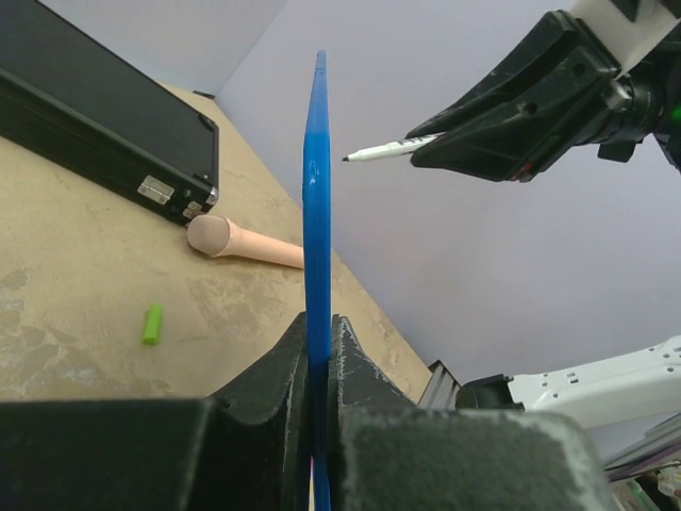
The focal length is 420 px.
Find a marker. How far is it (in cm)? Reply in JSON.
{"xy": [400, 148], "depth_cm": 27.8}
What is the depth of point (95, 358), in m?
0.313
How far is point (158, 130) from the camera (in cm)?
48.4
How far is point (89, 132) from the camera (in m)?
0.403
